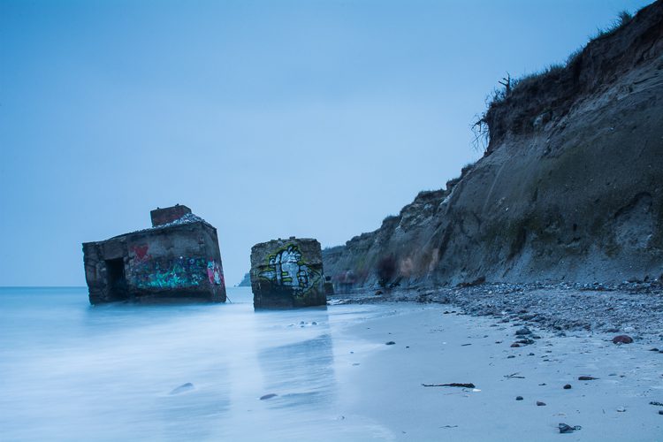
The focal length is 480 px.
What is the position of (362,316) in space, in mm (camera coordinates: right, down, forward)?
(610, 1846, 9297)

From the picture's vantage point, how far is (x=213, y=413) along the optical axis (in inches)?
113

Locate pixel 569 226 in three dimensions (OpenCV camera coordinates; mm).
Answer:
(5432, 131, 10914)

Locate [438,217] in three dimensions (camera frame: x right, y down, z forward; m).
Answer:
(4.67, -0.17, 20.83)

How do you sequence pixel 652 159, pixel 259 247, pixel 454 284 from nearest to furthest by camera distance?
pixel 652 159, pixel 259 247, pixel 454 284

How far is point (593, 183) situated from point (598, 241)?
1.57 m

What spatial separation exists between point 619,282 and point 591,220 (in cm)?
232

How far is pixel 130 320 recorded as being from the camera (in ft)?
41.1

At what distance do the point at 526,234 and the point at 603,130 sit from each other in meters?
3.12

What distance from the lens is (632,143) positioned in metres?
9.90

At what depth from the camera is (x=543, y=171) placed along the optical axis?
43.0ft

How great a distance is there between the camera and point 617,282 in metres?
8.31

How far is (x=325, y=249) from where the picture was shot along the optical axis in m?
68.9

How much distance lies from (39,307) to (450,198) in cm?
1803

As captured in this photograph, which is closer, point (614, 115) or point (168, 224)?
point (614, 115)

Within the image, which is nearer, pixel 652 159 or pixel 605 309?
pixel 605 309

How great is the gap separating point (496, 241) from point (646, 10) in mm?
6931

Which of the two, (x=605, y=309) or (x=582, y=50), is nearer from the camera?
(x=605, y=309)

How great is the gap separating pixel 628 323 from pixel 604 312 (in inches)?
31.4

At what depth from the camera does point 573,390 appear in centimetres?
244

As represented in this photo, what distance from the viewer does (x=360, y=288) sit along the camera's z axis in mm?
34750

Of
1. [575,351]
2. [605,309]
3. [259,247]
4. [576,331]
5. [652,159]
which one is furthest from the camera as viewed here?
[259,247]

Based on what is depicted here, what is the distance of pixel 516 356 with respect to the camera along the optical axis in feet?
11.3
